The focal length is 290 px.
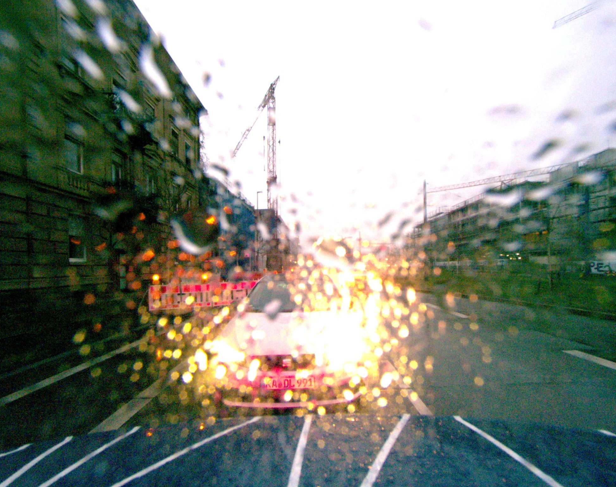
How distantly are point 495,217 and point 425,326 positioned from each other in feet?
269

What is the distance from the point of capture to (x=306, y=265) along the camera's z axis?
1937 cm

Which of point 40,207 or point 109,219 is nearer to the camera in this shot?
point 40,207

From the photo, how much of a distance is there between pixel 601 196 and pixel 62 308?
67.4 m

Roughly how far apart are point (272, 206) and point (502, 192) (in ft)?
204

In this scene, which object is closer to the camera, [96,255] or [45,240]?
[45,240]

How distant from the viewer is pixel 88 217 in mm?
12351

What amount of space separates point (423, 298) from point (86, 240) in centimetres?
1474

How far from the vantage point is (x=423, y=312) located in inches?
368

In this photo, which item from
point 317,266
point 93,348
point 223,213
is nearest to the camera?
point 93,348

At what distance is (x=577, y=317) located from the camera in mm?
7395

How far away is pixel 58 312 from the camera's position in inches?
396

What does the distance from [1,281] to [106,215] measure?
4.97 meters

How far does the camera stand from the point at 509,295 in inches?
529

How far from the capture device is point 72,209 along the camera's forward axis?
11.5 metres

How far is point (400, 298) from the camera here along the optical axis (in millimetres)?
13321

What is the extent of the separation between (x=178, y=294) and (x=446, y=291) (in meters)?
12.6

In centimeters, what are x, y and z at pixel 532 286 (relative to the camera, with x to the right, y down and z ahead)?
(1578, 308, 1976)

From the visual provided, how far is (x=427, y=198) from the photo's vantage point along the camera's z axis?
91.3ft

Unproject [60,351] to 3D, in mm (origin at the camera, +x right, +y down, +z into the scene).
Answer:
(-5265, 2323, 5980)

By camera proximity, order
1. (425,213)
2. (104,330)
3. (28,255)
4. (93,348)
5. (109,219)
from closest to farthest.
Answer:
(93,348)
(104,330)
(28,255)
(109,219)
(425,213)

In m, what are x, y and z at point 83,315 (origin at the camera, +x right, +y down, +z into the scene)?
(-7.58, 2.45, 9.61)

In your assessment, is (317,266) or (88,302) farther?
(317,266)
